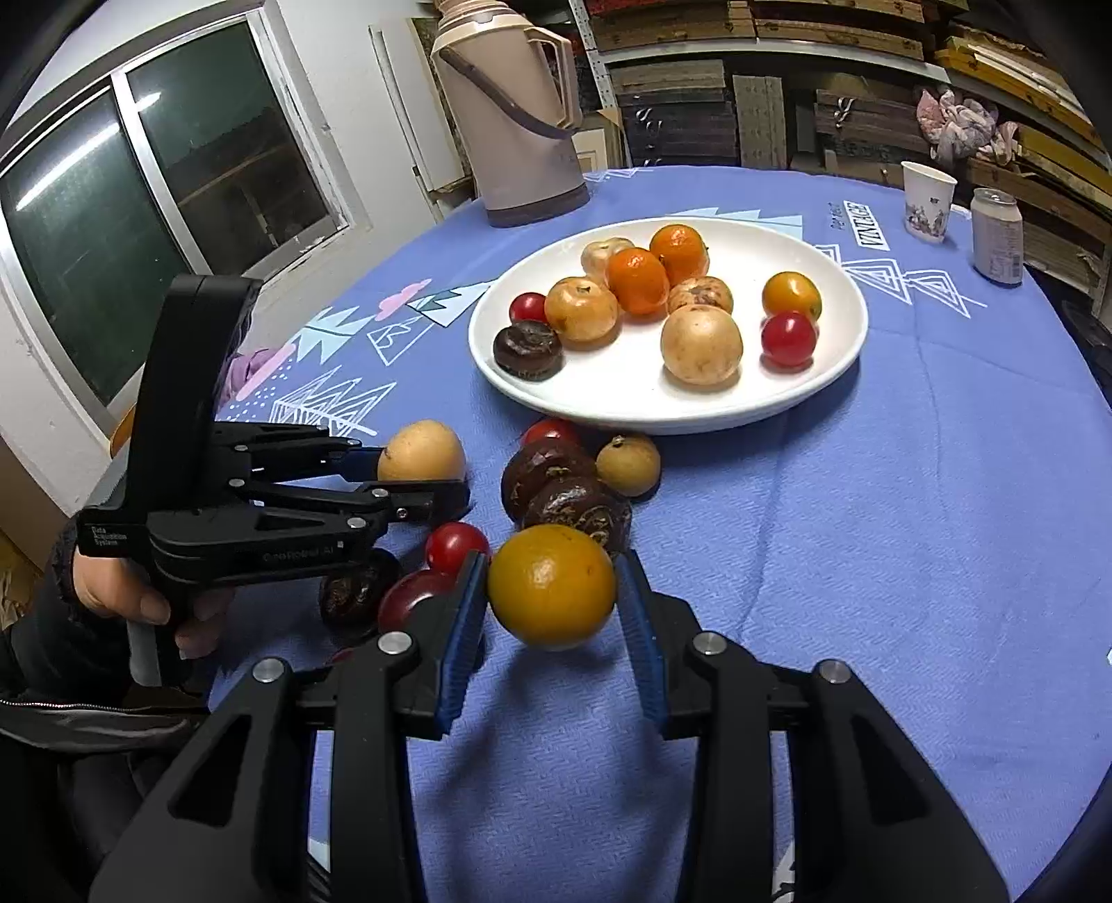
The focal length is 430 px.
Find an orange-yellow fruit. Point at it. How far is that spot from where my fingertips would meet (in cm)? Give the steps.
Where the fingertips would meet: pixel (552, 575), depth: about 12.9 cm
Orange-yellow fruit: pixel (551, 585), depth: about 10.6 cm
Forward = object depth - fingertip depth = 10.6 - 12.9 = -2.3 cm
Right of the fingertips: about 0.0 cm
Down from the fingertips: about -0.4 cm
Straight-line distance = sqrt(forward^2 + right^2 + down^2) = sqrt((-2.3)^2 + 0.0^2 + (-0.4)^2) = 2.3 cm
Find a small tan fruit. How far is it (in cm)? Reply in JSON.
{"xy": [627, 464], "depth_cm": 17.5}
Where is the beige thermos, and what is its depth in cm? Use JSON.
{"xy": [515, 119], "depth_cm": 40.8}
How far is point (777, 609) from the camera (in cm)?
13.6
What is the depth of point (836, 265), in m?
0.219
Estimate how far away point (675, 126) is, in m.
1.055
